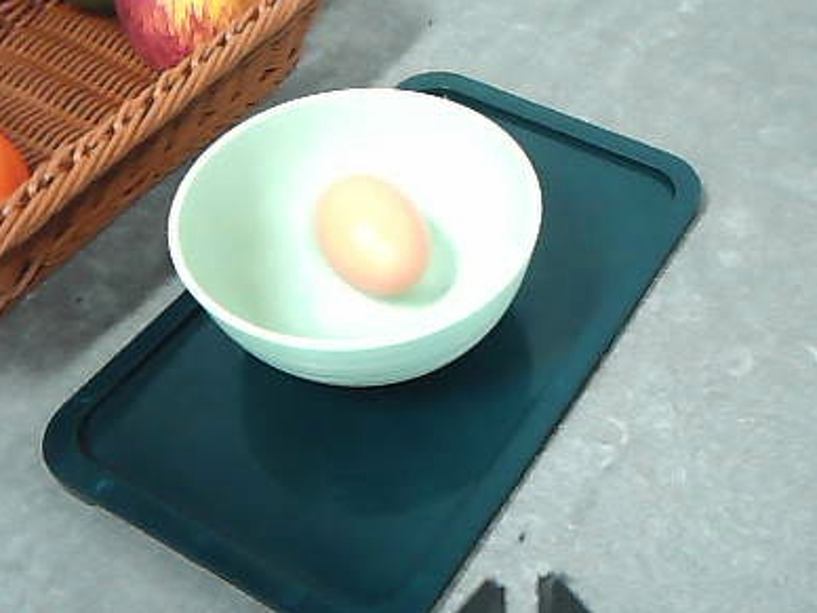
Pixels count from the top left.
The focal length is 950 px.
If each were laid down on its own shelf, which would need the longer shelf, the bowl near (245, 253) or the egg near (371, 232)?
A: the egg
B: the bowl
-> B
Looking at this photo's reflection in a mirror, which side of the picture is the bowl near (245, 253) on, left or right?
A: right
B: left
-> A
If you kept only the pixel columns with index below width / 2, would the part of the bowl near (245, 253) still be visible?
A: no
B: yes
-> B
